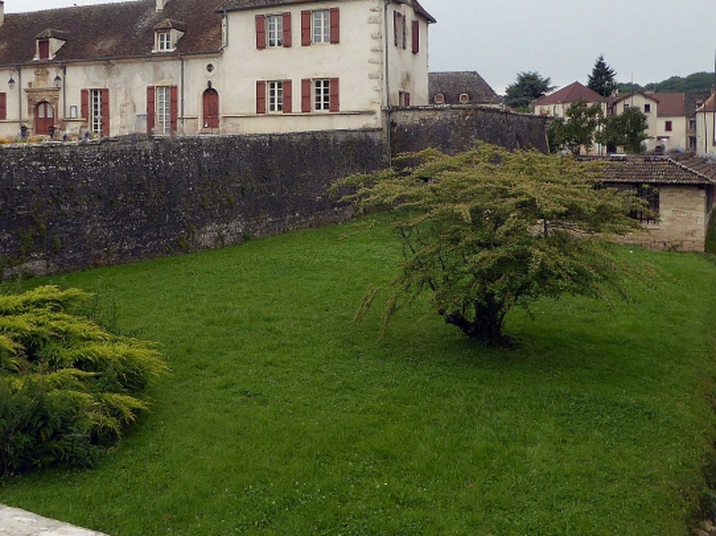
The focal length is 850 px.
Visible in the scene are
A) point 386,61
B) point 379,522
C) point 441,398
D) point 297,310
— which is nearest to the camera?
point 379,522

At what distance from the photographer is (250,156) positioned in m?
23.9

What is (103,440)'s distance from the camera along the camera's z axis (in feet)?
30.5

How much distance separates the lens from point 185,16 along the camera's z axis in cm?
3413

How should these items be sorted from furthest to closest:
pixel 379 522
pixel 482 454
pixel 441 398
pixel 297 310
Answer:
pixel 297 310, pixel 441 398, pixel 482 454, pixel 379 522

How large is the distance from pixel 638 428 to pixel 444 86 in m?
53.6

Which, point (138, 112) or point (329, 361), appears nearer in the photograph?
point (329, 361)

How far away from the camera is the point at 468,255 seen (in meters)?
12.6

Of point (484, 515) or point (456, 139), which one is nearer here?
point (484, 515)

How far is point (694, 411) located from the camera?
38.7ft

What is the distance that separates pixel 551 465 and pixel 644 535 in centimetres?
132

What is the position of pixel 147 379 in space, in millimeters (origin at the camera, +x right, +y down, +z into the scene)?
(-2676, 1417, 10806)

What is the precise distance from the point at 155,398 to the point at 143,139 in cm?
1116

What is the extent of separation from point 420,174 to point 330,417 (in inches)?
179

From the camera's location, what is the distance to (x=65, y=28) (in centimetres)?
3563

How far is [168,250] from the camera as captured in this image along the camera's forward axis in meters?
20.9

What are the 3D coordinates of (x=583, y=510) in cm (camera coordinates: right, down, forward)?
(215, 231, 834)

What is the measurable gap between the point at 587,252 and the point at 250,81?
70.2 ft

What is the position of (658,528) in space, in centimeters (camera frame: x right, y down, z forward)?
(286, 248, 836)

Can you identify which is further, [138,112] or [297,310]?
[138,112]

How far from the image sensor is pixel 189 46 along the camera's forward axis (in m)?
32.4

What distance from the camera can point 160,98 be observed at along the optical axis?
3302 centimetres

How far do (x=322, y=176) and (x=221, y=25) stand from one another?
9.55 metres
